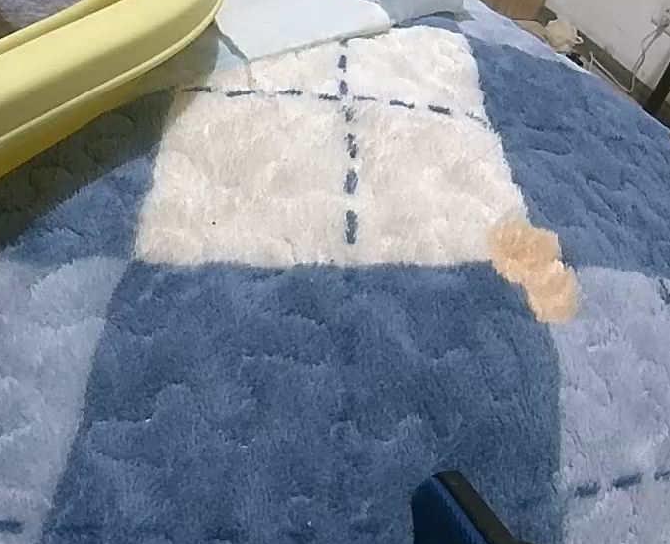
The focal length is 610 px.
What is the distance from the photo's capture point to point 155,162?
6.25 inches

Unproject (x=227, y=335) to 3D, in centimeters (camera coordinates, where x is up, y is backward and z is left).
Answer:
(-1.4, -13.1, 2.3)

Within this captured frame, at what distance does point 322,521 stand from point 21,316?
0.253ft

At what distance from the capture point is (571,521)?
0.12 m

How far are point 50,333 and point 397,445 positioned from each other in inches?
3.04

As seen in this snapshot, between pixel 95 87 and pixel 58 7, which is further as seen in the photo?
pixel 58 7

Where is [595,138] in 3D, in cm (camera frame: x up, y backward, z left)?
(5.1, -22.5, -10.6)

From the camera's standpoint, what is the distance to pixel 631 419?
0.14 m

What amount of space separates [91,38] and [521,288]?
0.415 ft

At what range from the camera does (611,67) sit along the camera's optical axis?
173.7 centimetres

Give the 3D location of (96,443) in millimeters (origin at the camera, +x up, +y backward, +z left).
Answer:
(-33, -108, 44)

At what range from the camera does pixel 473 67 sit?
0.790 ft

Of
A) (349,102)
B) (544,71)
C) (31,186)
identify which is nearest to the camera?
(31,186)

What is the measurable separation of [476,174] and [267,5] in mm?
110

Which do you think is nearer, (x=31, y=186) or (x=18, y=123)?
(x=18, y=123)

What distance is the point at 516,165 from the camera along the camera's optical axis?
19.7cm

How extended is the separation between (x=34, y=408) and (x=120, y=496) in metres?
0.03

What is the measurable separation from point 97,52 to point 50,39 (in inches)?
0.47

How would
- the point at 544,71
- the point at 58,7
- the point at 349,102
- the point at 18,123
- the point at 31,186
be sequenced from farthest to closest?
the point at 544,71 → the point at 349,102 → the point at 58,7 → the point at 31,186 → the point at 18,123

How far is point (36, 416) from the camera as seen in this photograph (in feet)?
0.35

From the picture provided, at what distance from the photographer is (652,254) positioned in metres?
0.19

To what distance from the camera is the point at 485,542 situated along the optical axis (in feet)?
0.31

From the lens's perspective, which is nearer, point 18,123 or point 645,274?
point 18,123
